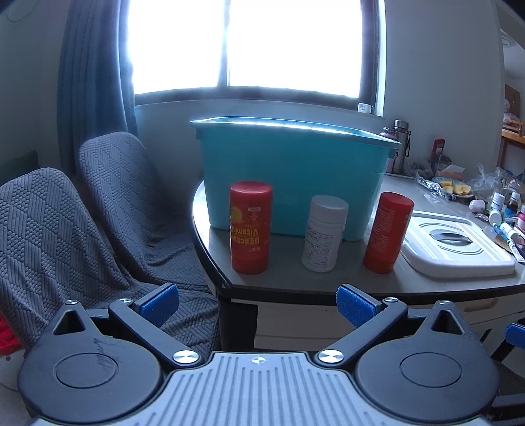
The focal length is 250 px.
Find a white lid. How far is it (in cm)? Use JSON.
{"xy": [328, 209], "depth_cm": 27.2}
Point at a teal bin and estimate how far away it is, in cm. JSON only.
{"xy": [303, 159], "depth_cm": 32.0}
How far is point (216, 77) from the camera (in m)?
0.99
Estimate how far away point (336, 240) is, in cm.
28.9
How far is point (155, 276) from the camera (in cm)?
70.4
